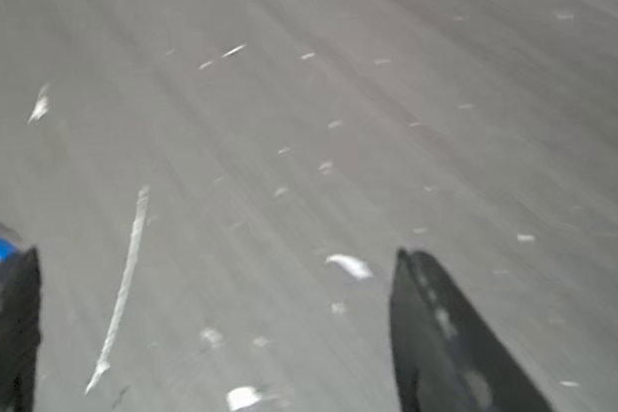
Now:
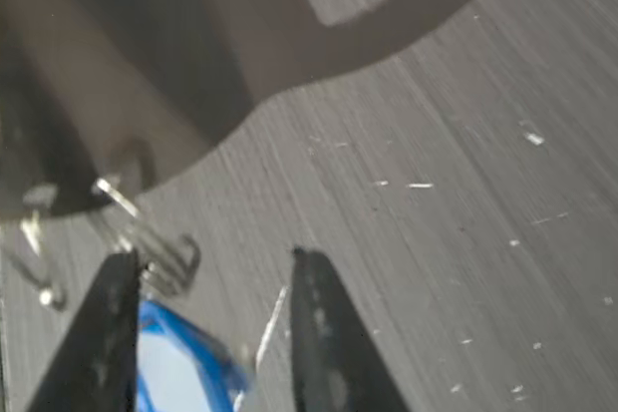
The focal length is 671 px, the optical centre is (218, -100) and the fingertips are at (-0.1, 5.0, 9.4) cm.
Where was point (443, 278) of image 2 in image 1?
[258, 112]
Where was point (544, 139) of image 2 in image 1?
out of view
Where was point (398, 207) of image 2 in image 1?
[218, 77]
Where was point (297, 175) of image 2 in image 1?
[141, 94]
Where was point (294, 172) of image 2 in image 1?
[139, 93]
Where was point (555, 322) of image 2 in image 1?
[345, 98]
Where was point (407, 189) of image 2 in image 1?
[223, 59]
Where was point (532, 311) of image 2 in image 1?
[326, 99]
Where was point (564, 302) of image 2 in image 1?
[349, 79]
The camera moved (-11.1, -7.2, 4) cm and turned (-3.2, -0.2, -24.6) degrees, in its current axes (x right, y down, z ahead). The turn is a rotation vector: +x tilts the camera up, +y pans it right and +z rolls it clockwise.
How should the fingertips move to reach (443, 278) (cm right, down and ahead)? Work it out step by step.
Same point in image 1: (258, 112)
Lens distortion: small
Corrected for the turn = (258, 112) rotated by (3.2, 0.2, 24.6) degrees = (177, 70)
Disparity in x = 177 - 443 = -266 px
Pixels from centre = 177 - 218 = -41 px
Depth = (focal length · move right - pixels from centre · move ahead) / disparity = (671 · (-11.1) - (-41) · 4) / (-266) = (-7448.1 - (-164)) / (-266) = -7284.1 / (-266) = 27.4 cm
Right of the camera ≈ 9.3 cm
Down from the camera ≈ 14.5 cm
Offset = (right, down, depth) - fingertips = (9.3, 14.5, 27.4) - (-0.1, 5.0, 9.4) = (9.4, 9.5, 18.0) cm
Is that point where the fingertips would close? no
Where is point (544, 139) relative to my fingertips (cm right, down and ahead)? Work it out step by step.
Same point in image 1: out of view, so can't triangulate
Estimated depth ≈ 30.9 cm
Right of the camera ≈ 15.1 cm
Down from the camera ≈ 10.3 cm
Offset = (right, down, depth) - fingertips = (15.1, 10.3, 30.9) - (-0.1, 5.0, 9.4) = (15.2, 5.3, 21.5) cm
Is that point where the fingertips would close? no
